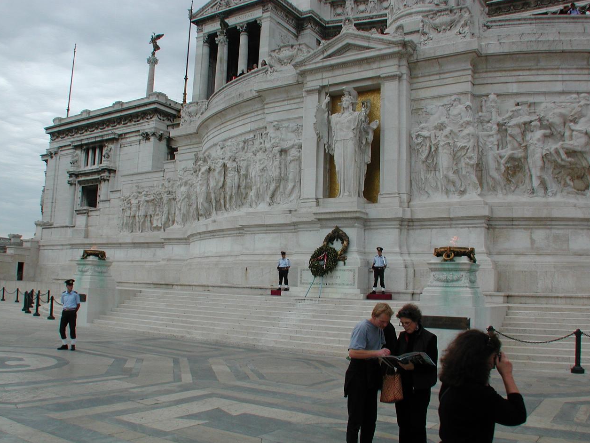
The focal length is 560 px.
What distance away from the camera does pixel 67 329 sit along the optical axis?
18.8 metres

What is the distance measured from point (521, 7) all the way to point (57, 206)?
53111mm

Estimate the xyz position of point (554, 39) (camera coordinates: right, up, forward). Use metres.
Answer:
(9.45, 6.61, 20.48)

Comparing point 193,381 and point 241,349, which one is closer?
point 193,381

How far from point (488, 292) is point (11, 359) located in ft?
44.7

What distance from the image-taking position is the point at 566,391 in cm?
1018

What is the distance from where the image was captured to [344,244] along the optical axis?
20295 mm

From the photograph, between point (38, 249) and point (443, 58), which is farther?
point (38, 249)

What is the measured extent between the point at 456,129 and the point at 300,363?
458 inches

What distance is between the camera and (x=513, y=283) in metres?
18.9

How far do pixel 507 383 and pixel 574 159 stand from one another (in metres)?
17.9

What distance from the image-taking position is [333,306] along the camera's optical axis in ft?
57.3

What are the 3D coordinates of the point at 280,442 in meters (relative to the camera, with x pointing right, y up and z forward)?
(-0.17, -2.60, 6.63)

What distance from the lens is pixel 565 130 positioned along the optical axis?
19.8 metres

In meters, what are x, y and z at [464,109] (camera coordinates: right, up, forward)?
(6.20, 4.10, 20.58)

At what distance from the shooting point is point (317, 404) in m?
8.70

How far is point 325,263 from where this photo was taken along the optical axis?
65.2 feet

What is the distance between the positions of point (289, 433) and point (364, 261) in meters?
13.4

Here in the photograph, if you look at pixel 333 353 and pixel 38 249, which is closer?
pixel 333 353

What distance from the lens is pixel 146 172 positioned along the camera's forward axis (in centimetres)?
3745

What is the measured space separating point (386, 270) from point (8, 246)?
35.5 meters

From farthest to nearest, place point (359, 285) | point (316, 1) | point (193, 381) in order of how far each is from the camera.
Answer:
point (316, 1) → point (359, 285) → point (193, 381)

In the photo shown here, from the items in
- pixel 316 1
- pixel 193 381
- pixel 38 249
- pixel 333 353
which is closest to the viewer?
pixel 193 381
